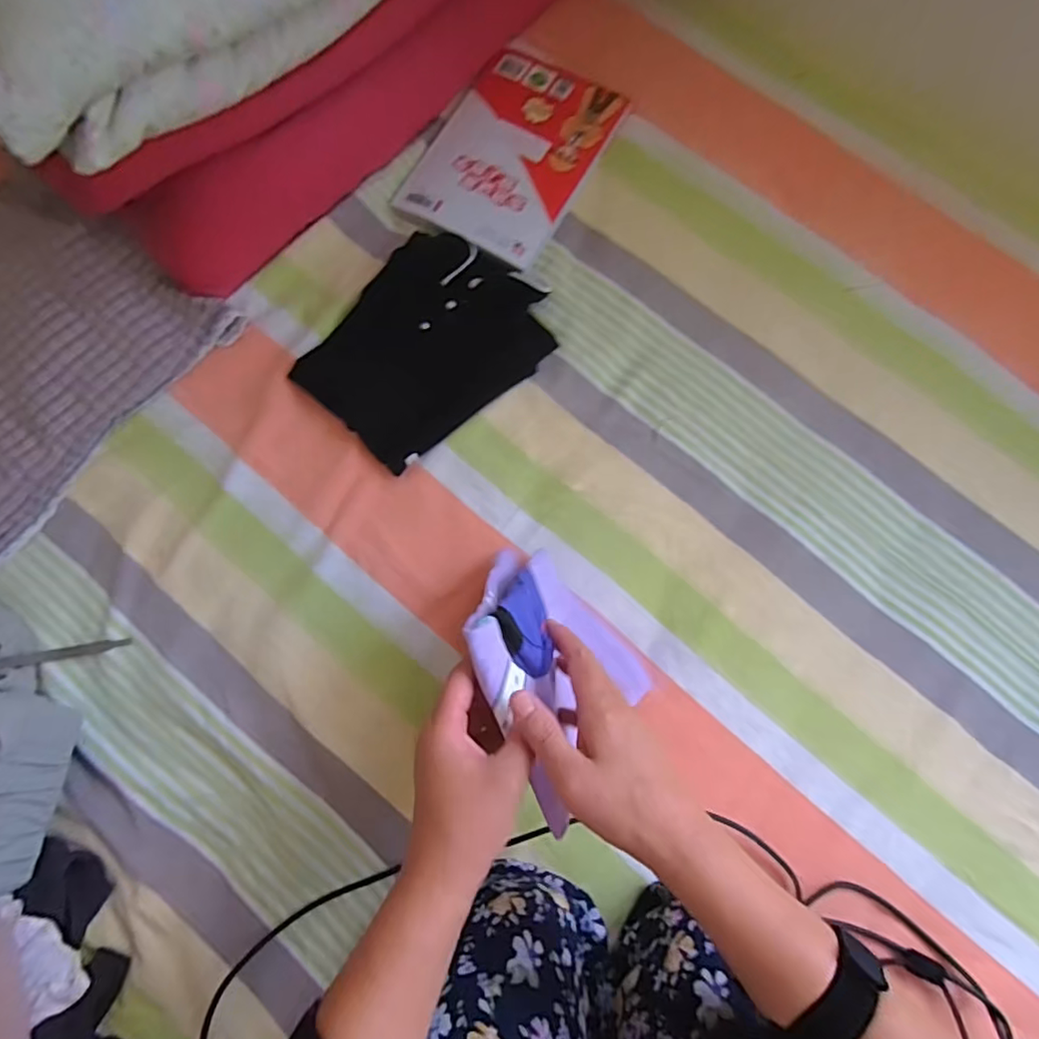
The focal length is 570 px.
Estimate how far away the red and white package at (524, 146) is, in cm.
62.8
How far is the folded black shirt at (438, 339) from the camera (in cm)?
57.8
